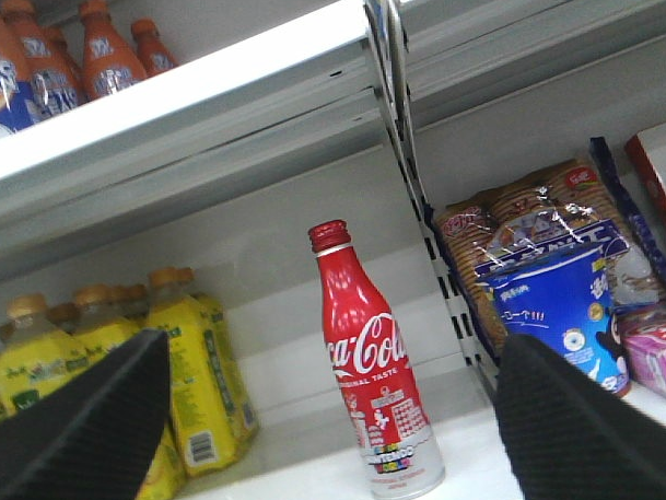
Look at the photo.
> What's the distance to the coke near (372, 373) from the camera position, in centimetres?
36.5 cm
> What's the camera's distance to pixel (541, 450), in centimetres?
10.0 cm
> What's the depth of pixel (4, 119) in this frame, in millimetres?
416 mm
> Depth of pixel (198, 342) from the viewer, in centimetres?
56.5 cm
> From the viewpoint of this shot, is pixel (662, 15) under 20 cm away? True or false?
false
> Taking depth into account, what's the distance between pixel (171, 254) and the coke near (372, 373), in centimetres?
41.7 cm
